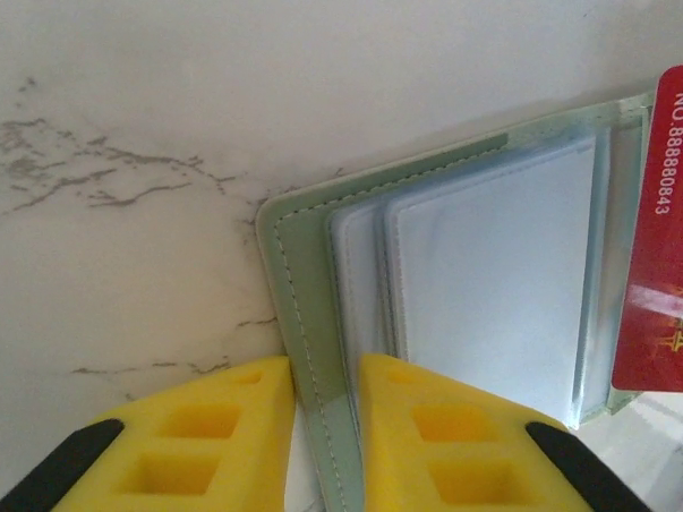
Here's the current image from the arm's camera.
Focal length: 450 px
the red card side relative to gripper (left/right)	right
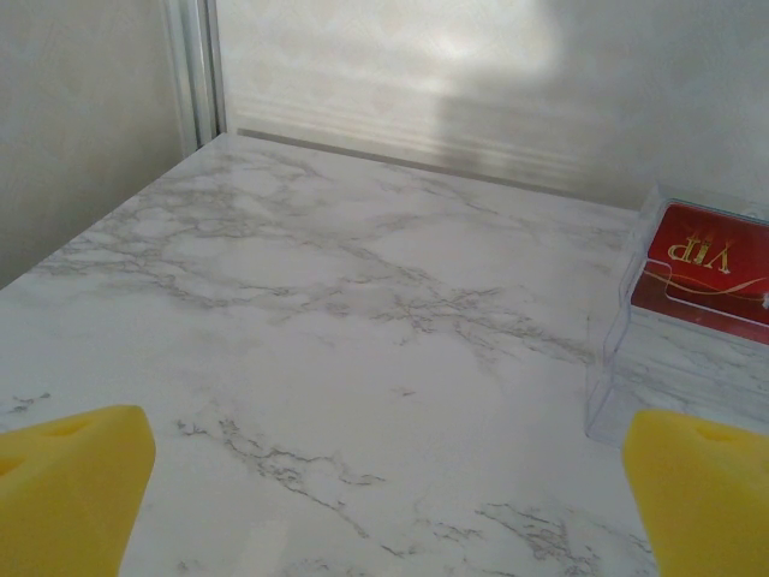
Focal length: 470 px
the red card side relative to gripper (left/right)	right
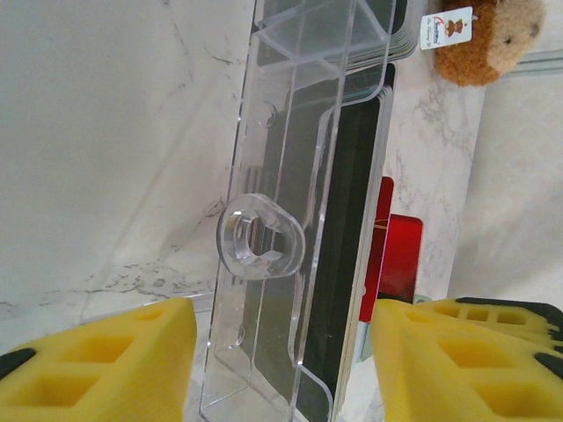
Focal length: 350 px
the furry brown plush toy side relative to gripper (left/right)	right
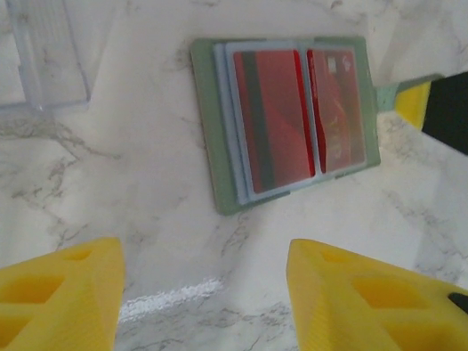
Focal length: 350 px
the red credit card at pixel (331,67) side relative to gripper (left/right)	right
